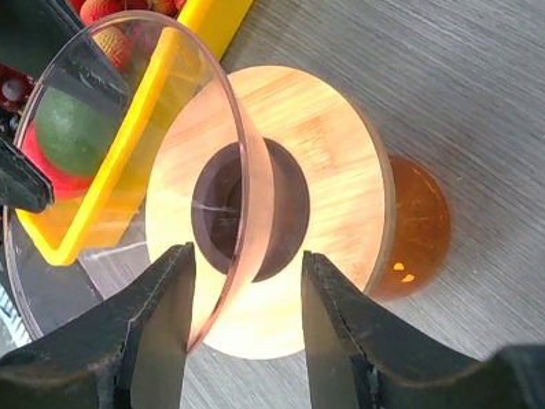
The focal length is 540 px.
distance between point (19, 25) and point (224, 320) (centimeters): 14.2
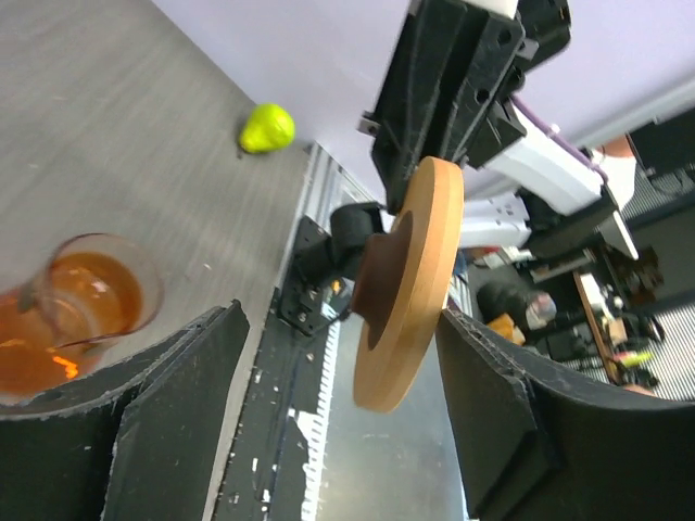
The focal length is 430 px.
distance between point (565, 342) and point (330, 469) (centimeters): 378.1
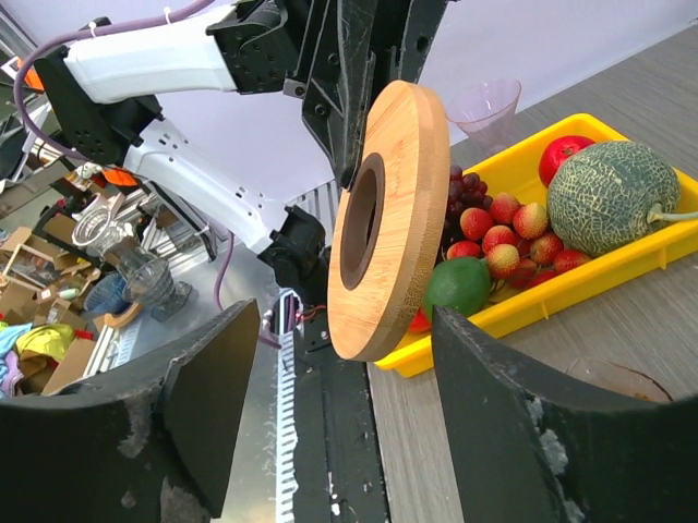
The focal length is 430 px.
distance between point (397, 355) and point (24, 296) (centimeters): 343.0
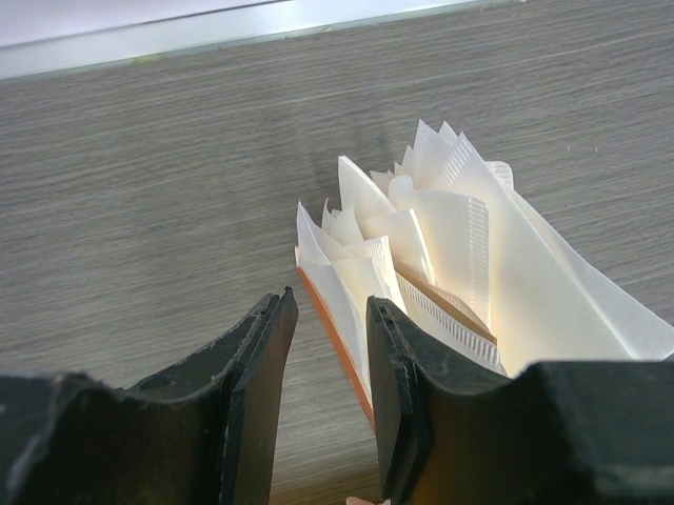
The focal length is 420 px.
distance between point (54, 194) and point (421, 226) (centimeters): 24.1
